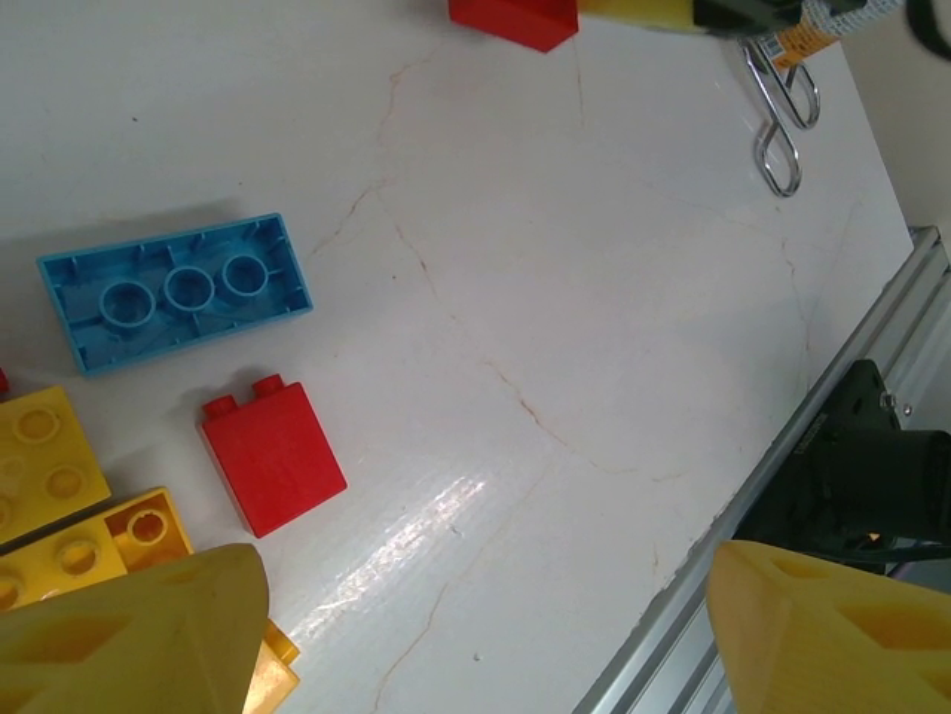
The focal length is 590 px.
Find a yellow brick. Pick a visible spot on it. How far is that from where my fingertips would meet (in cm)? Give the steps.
Where the fingertips would meet: pixel (486, 573), depth ≈ 9.4 cm
Yellow brick: pixel (51, 476), depth ≈ 14.2 cm
Ahead = object depth - fingertip depth = 14.2 - 9.4 = 4.8 cm
Right of the fingertips ≈ -10.6 cm
Down from the fingertips ≈ -0.5 cm
Distance = √(ahead² + right² + down²) = √(4.8² + (-10.6)² + (-0.5)²) = 11.6 cm
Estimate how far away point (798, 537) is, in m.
0.34
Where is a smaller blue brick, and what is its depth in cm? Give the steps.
Location: (137, 301)
Edges: (161, 237), (192, 344)
Size in pixels = √((192 - 161)² + (344 - 237)²) = 111 px
Actual size ≈ 3.1 cm
Distance = focal length · actual size / size in pixels = 590 · 3.1 / 111 = 16.5 cm
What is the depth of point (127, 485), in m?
0.17
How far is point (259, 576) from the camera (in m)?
0.09
